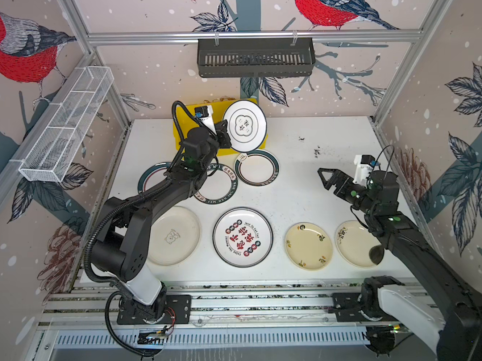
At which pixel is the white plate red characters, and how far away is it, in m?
(242, 237), 0.878 m
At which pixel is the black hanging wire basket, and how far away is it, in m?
(294, 56), 0.979 m
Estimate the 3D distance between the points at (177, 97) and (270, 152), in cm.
48.9
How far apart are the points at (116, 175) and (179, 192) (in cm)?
56.8
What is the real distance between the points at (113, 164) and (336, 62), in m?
1.040
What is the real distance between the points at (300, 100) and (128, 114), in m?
0.821
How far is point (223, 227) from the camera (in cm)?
88.4
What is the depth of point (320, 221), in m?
0.918
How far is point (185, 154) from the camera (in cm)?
68.3
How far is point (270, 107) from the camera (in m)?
1.243
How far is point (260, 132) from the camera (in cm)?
94.6
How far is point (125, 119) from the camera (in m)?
1.258
